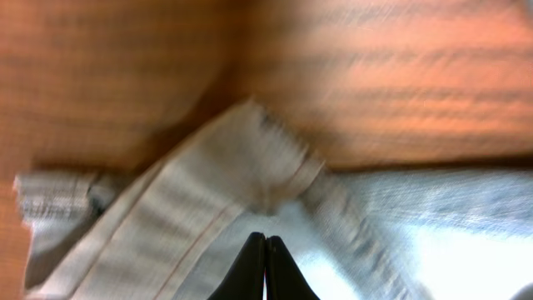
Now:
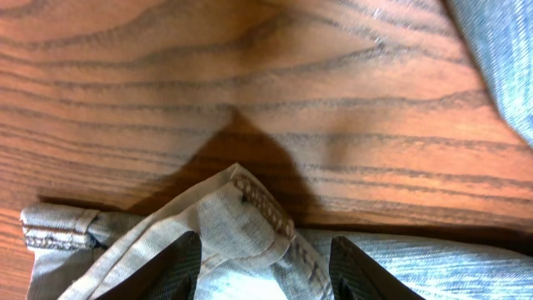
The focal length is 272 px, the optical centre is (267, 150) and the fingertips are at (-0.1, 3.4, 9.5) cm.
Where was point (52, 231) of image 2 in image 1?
[50, 196]
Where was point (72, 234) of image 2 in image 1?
[72, 198]
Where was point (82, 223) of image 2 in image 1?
[83, 184]
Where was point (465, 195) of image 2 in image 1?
[496, 118]
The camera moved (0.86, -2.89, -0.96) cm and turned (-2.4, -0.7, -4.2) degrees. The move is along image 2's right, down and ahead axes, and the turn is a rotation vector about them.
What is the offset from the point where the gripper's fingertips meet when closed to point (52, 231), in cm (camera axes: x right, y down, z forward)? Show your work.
In image 1: (50, 196)
Lens distortion: small
Corrected for the turn = (50, 196) rotated by (2.4, 0.7, 4.2) degrees = (54, 168)
Disparity in y = 168 - 231 = -63 px
Pixels from centre = 168 - 150 = 18 px
Depth = (focal length * move down - pixels from centre * move ahead) / disparity = (272 * (-2.89) - 18 * (-0.96)) / (-63) = (-786.08 - (-17.28)) / (-63) = -768.8 / (-63) = 12.2 cm
Right of the camera: about -9.8 cm
Down from the camera: about 3.7 cm
From the fingertips = (right, down, depth) - fingertips = (-9.8, 3.7, 12.2) - (-0.1, 3.4, 9.5) = (-9.7, 0.3, 2.7) cm
Between the fingers? no
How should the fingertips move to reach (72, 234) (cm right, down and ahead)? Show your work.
In image 1: (72, 198)
Lens distortion: small
Corrected for the turn = (72, 198) rotated by (2.4, 0.7, 4.2) degrees = (75, 172)
Disparity in y = 172 - 234 = -62 px
Pixels from centre = 172 - 150 = 22 px
Depth = (focal length * move down - pixels from centre * move ahead) / disparity = (272 * (-2.89) - 22 * (-0.96)) / (-62) = (-786.08 - (-21.12)) / (-62) = -764.96 / (-62) = 12.3 cm
Right of the camera = (x - centre x) * depth / focal length = (72 - 267) * 12.3 / 272 = -8.8 cm
Down from the camera = (y - centre y) * depth / focal length = (234 - 150) * 12.3 / 272 = 3.8 cm
From the fingertips = (right, down, depth) - fingertips = (-8.8, 3.8, 12.3) - (-0.1, 3.4, 9.5) = (-8.7, 0.4, 2.8) cm
Between the fingers? no
